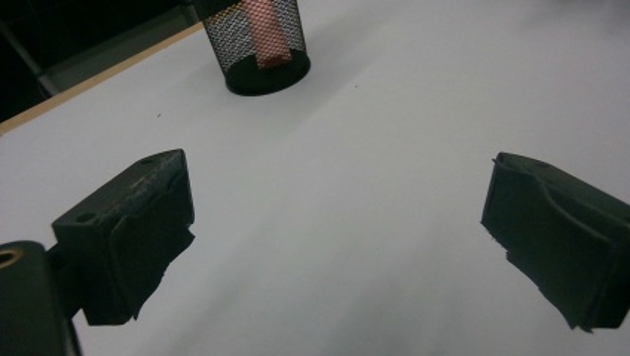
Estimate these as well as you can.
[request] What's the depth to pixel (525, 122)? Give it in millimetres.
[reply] Roughly 201 mm.
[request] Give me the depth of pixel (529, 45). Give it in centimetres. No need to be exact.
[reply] Roughly 27 cm.
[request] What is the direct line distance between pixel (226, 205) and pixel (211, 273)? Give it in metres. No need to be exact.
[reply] Somewhere around 0.05 m.
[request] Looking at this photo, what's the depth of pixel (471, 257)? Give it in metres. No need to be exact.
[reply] About 0.14 m.
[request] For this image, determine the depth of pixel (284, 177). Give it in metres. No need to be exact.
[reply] 0.20 m from the camera.
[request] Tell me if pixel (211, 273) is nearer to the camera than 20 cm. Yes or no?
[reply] Yes.
